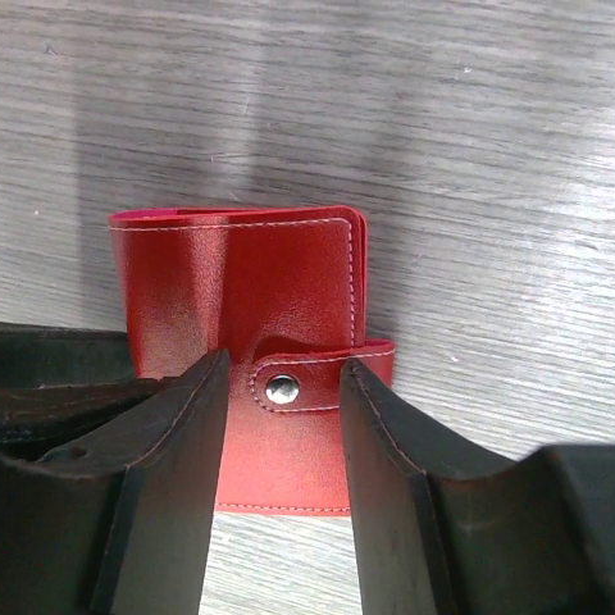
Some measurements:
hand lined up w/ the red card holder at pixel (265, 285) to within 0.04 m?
Yes
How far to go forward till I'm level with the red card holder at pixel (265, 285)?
In the gripper's forward direction, the gap from the tips to the red card holder at pixel (265, 285) measures 13 mm.
